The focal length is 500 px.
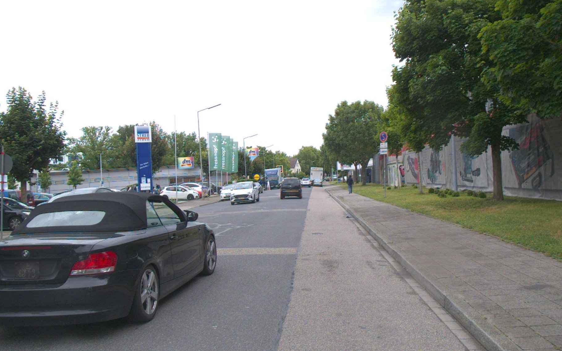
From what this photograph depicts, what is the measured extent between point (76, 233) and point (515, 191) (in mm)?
21590

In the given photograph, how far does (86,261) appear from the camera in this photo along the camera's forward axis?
454cm

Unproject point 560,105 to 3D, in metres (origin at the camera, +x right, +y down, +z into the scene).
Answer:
(5.54, -1.32, 9.85)

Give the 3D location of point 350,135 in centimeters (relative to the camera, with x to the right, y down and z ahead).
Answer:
(840, -465, 6045)

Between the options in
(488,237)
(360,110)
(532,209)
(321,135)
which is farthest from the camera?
(321,135)

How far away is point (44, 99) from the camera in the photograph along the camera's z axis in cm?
2655

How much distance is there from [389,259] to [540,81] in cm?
460

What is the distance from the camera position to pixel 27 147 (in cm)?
2495

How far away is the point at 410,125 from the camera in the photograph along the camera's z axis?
64.7 feet

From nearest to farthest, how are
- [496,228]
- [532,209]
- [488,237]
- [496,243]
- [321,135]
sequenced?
[496,243] < [488,237] < [496,228] < [532,209] < [321,135]

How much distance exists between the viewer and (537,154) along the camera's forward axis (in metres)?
19.9

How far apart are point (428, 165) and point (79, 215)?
121 feet

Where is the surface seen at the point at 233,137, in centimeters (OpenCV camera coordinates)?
(-591, -450, 6292)

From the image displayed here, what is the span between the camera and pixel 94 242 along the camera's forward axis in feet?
15.7

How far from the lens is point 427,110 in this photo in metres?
17.9

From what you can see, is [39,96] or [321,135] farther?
[321,135]

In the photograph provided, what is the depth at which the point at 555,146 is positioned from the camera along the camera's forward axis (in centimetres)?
1846

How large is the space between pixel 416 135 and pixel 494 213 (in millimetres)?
5396

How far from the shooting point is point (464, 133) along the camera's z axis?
1865cm

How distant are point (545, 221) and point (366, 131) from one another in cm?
4890

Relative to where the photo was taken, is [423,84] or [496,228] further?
[423,84]

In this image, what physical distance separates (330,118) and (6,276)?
6030 cm

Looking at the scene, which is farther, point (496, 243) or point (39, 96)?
point (39, 96)
